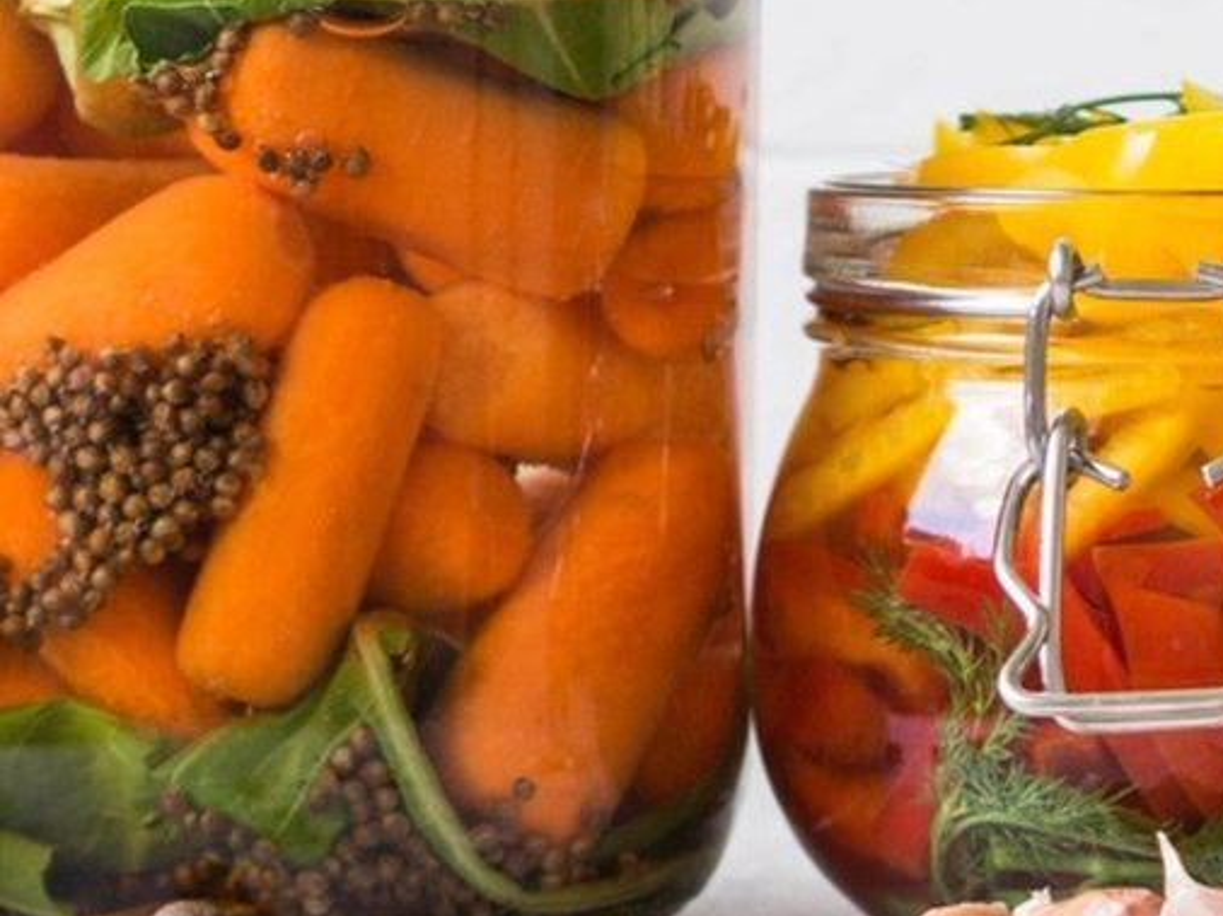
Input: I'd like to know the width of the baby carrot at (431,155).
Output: 22 mm
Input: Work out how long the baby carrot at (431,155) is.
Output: 50 mm
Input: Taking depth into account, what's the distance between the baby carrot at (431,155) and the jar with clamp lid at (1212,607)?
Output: 106 mm
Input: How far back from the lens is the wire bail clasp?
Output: 762 mm
